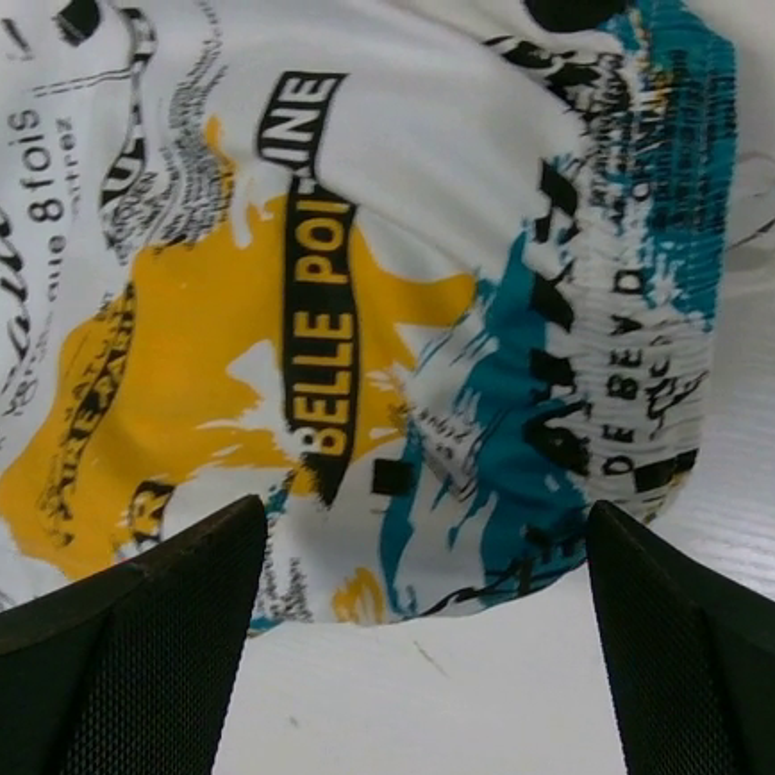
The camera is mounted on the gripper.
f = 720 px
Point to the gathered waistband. (650, 306)
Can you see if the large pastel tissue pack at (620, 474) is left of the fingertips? Not in frame.
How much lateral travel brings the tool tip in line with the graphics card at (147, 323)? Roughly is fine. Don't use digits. Not in this picture.
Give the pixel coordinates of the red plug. Not in view.
